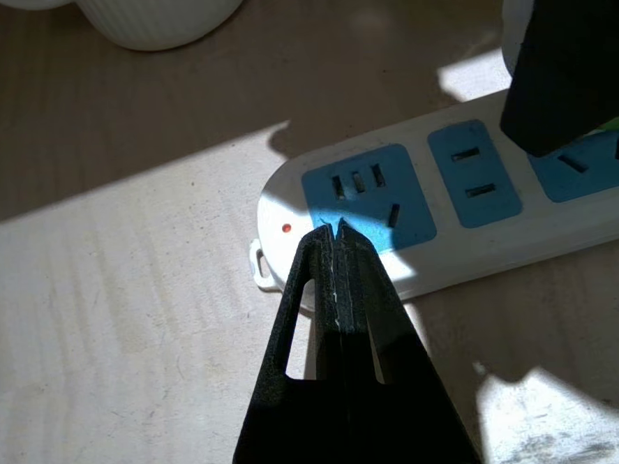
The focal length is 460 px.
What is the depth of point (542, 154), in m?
0.10
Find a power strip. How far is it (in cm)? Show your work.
Position in the image: (474, 203)
Edges: (461, 103), (507, 269)
Span in the image = √((507 - 461)² + (269 - 103)²) = 172 px
True span ≈ 5.4 cm
Depth = focal length × true span / span in the image = 460 × 5.4 / 172 = 14.4 cm
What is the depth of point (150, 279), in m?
0.18
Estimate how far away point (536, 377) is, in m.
0.14
